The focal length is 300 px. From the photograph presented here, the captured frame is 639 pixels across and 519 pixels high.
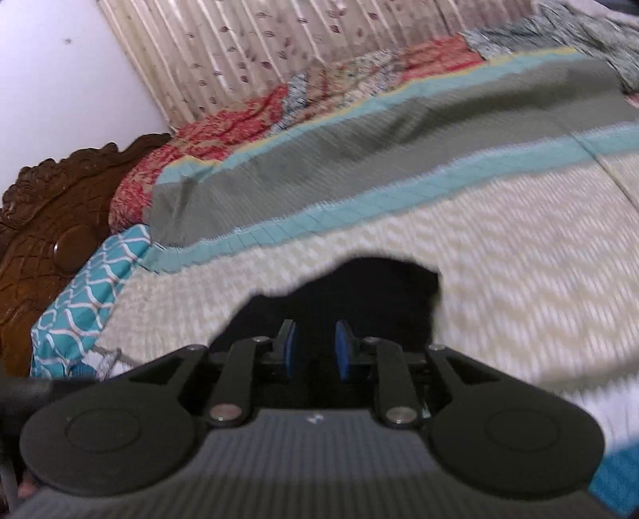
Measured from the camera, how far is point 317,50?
1.08m

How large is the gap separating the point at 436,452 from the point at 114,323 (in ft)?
2.72

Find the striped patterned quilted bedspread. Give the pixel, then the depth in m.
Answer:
(499, 247), 0.247 m

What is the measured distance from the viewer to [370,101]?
0.60 m

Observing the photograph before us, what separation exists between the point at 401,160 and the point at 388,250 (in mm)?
244

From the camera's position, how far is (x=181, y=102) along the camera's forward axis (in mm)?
1341

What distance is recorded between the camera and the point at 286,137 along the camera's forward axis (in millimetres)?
709

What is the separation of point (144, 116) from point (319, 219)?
4.385ft

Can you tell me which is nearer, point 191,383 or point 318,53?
point 191,383

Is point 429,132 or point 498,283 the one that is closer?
point 498,283

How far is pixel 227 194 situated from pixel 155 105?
3.344 ft

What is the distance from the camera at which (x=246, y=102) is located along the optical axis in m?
1.14

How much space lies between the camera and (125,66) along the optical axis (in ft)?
3.54

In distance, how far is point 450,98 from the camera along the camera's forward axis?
18.49 inches

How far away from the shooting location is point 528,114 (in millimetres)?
394

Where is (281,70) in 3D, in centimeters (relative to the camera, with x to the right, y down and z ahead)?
(-15.7, -85.3, 117.4)

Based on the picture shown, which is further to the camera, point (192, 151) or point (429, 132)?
point (192, 151)

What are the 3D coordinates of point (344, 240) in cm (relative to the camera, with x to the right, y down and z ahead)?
(4.2, -2.1, 42.4)
